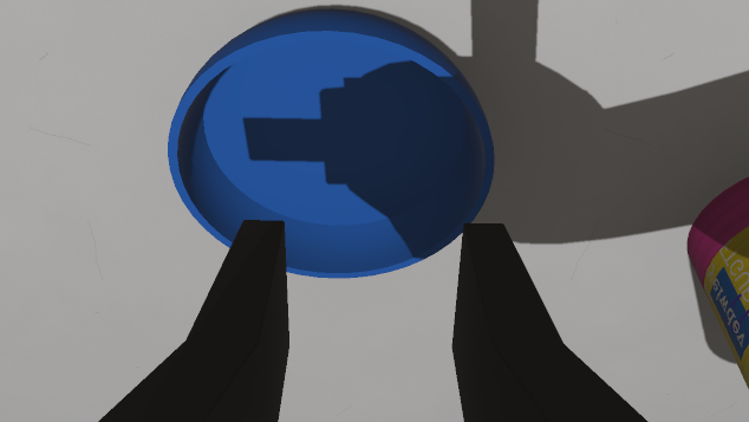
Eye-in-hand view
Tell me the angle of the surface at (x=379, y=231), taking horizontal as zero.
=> ~71°
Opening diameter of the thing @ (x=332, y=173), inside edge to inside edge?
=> ~2.9 inches
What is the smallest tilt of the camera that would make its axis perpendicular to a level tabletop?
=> ~45°
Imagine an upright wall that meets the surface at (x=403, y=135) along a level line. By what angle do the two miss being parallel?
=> ~90°
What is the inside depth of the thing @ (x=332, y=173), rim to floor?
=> ~0.6 inches
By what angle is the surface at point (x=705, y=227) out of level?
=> ~90°
